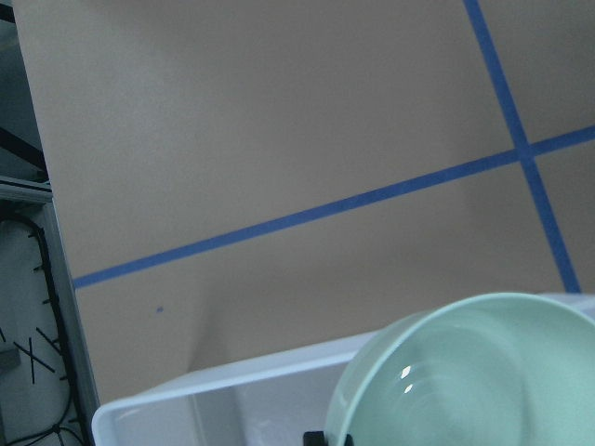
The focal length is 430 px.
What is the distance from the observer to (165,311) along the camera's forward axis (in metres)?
0.356

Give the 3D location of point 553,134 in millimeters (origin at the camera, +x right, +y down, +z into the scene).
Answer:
(176, -63, 297)

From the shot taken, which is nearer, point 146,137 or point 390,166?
point 390,166

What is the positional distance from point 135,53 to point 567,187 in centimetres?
35.3

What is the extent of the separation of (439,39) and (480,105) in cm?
5.8

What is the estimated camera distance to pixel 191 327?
35.0 cm

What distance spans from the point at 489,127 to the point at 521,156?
0.030m

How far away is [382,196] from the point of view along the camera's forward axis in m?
0.322

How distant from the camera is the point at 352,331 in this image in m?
0.321

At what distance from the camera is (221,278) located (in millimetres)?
346

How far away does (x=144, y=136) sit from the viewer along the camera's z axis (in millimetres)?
365

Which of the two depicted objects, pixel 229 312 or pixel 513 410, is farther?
pixel 229 312

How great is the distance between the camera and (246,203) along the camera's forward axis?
34.4 cm

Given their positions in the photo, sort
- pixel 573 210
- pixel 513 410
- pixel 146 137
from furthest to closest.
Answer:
1. pixel 146 137
2. pixel 573 210
3. pixel 513 410

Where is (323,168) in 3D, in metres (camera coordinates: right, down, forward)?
(0.020, -0.044, 0.331)

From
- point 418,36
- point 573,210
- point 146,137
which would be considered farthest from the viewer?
point 146,137

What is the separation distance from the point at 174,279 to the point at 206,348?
2.46 inches

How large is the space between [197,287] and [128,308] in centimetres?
6.5

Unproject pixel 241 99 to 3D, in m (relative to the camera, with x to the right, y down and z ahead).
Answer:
(-0.046, -0.101, 0.348)

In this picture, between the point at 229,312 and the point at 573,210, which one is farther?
the point at 229,312

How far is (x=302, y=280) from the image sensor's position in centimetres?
33.2

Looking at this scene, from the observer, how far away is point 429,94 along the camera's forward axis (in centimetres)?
31.6

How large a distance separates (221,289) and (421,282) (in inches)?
6.07
